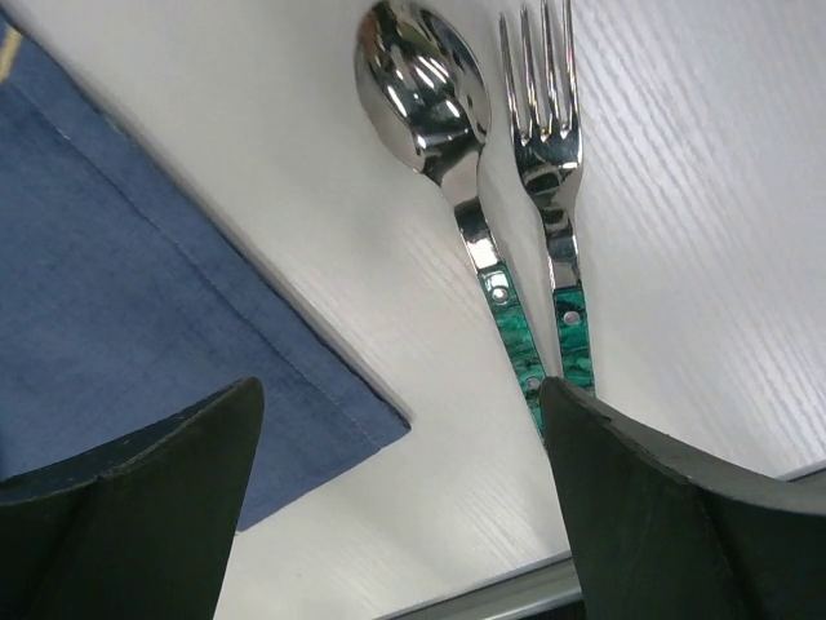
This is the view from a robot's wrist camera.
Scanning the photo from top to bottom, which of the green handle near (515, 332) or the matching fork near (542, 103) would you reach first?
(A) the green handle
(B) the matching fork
(B)
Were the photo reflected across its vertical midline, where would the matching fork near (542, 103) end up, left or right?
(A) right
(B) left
(B)
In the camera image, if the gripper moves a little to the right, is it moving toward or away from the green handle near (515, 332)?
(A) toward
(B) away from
(A)
